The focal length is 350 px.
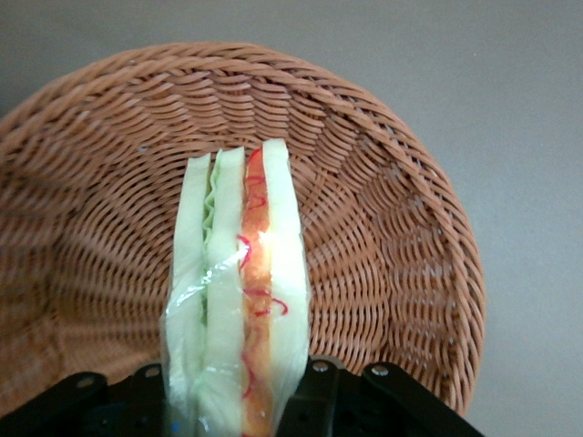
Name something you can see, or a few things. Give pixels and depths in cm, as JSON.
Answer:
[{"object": "sandwich", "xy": [240, 290], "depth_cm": 11.8}, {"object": "woven basket wall", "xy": [382, 227], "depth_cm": 21.8}]

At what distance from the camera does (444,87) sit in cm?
23.2

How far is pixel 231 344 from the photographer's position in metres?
0.11

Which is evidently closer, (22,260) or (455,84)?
(22,260)

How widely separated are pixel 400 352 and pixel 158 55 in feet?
0.71

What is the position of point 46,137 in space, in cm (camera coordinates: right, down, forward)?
(-12.6, -4.3, 17.8)

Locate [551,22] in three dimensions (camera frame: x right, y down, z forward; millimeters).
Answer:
(170, -132, 233)

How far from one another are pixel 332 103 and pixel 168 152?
0.340ft

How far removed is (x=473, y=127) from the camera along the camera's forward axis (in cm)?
23.6

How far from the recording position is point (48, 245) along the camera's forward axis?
0.21 meters

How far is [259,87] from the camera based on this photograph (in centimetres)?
18.1

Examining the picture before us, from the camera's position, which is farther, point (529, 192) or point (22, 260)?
point (529, 192)

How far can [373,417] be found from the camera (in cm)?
10.2

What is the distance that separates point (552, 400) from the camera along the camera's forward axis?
255 mm

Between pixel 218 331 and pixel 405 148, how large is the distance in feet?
0.42

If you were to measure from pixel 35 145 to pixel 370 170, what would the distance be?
175 millimetres

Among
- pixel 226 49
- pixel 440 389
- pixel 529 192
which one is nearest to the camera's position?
pixel 226 49

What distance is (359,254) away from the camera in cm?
22.3
